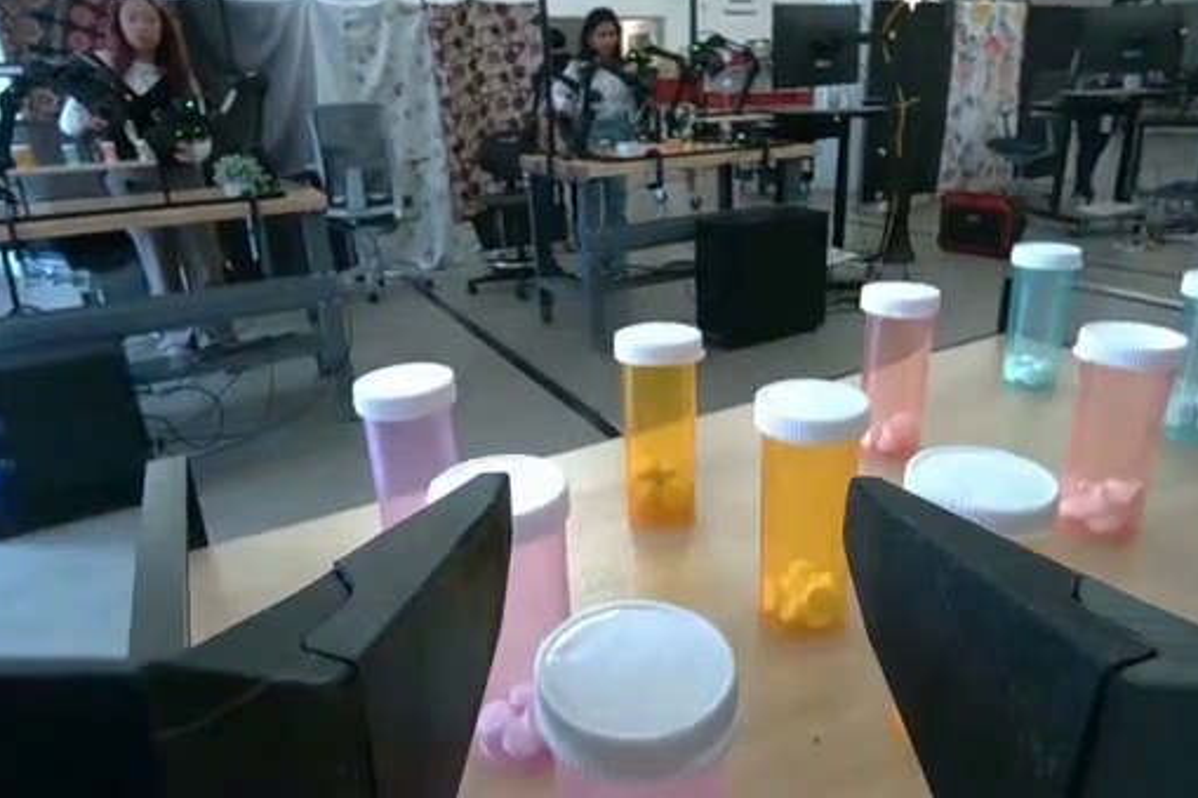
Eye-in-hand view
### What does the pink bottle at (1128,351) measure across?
About 2.5 cm.

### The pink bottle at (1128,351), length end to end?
I make the pink bottle at (1128,351) about 6.5 cm.

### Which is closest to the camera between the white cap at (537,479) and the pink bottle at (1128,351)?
The nearer one is the white cap.

